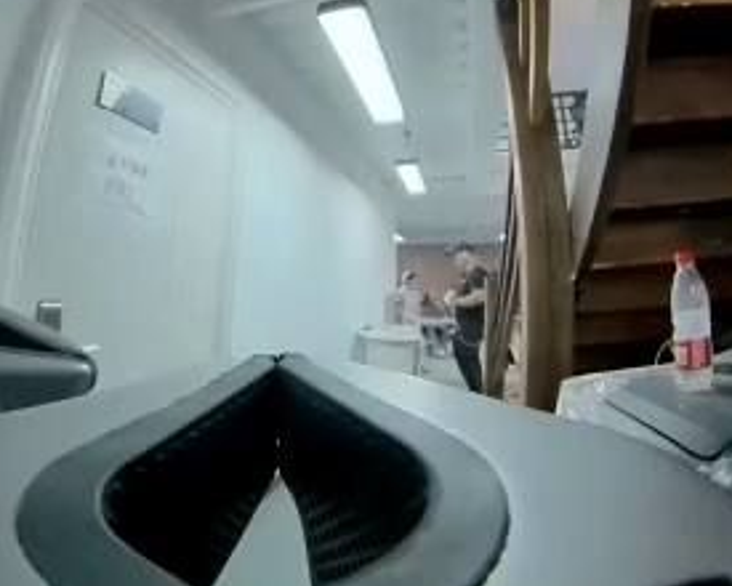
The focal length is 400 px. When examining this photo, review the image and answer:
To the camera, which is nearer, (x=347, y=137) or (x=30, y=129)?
(x=30, y=129)

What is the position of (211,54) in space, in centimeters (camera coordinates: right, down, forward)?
(-63.7, -97.4, 138.5)

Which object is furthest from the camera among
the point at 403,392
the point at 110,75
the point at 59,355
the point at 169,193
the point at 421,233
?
the point at 421,233

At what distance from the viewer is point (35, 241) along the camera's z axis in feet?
2.663

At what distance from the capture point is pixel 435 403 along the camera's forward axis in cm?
9.7

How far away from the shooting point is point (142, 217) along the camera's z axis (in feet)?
3.866

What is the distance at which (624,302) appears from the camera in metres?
1.423

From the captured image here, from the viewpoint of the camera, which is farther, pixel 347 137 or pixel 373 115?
pixel 347 137

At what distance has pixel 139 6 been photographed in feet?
3.135

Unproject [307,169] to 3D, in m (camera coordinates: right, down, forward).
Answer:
(-0.370, -0.786, 2.494)

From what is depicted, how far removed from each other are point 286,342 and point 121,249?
1.387m

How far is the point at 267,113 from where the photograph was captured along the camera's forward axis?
191.8cm

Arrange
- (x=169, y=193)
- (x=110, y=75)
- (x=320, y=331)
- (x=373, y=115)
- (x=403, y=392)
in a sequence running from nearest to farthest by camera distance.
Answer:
(x=403, y=392) < (x=110, y=75) < (x=169, y=193) < (x=373, y=115) < (x=320, y=331)

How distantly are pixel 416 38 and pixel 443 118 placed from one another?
114.0 cm

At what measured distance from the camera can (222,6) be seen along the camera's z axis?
123.2 centimetres

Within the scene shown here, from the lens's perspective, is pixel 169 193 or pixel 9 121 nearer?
pixel 9 121

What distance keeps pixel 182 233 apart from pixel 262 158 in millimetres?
723

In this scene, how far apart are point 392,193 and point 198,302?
10.574 feet

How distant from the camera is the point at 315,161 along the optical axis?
2.628 m

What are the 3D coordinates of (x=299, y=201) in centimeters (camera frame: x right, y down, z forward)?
(-40.6, -55.5, 242.5)

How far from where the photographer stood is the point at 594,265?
124.2cm

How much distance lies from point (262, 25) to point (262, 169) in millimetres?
771

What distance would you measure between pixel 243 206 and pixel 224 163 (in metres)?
0.250
